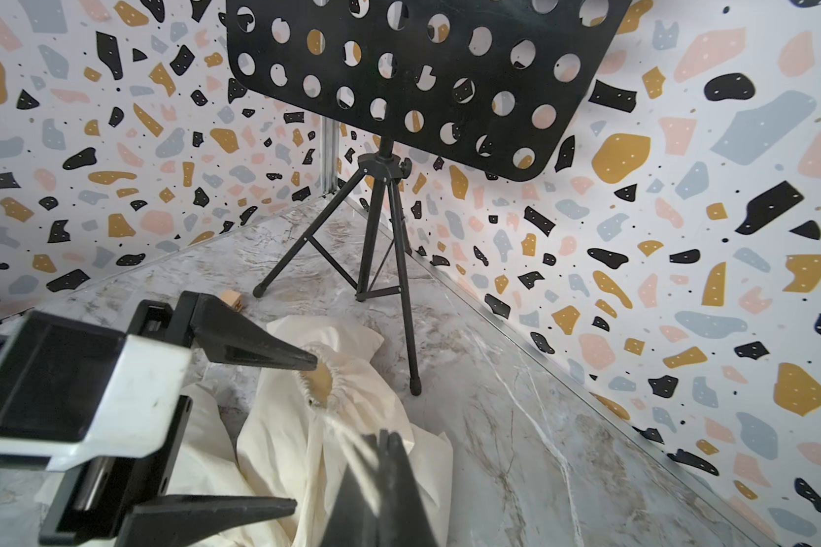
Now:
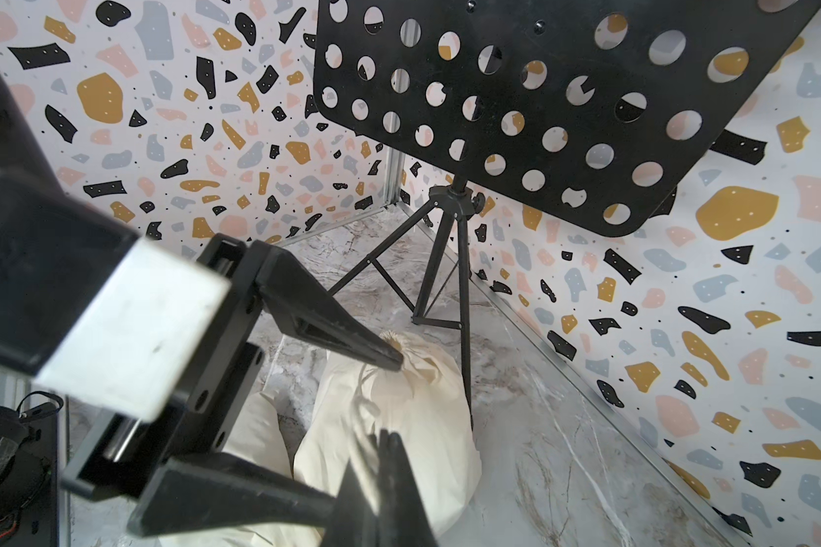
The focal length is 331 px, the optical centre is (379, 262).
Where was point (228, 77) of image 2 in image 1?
[136, 56]
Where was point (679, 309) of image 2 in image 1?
[588, 251]
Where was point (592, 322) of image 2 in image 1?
[520, 278]
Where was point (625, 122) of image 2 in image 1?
[520, 69]
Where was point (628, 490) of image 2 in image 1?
[563, 423]
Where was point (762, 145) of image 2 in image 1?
[633, 94]
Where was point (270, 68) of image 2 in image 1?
[184, 48]
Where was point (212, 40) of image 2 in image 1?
[113, 13]
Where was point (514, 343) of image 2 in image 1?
[455, 309]
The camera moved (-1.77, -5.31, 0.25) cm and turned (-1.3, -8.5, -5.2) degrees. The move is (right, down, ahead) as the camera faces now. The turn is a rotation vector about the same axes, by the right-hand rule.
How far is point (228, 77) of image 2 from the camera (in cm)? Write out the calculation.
In image 1: (136, 56)
Lens distortion: small, but non-square pixels can throw off triangulation
Depth ≈ 56.2 cm
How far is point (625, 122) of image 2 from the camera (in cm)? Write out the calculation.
In image 1: (520, 69)
Lens distortion: small, but non-square pixels can throw off triangulation
Depth ≈ 29.5 cm
